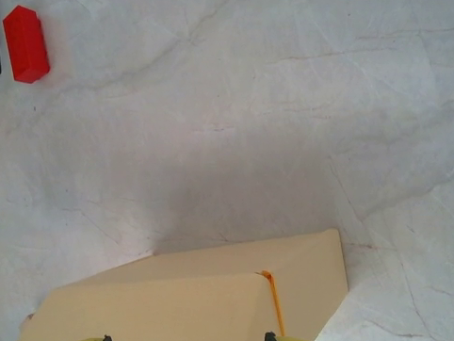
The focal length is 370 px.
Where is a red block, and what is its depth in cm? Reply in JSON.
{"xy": [22, 24], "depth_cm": 35.4}
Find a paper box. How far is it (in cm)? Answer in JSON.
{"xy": [200, 309], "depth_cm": 15.1}
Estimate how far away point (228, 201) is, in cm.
26.9
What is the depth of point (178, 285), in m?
0.169
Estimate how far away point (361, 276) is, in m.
0.221
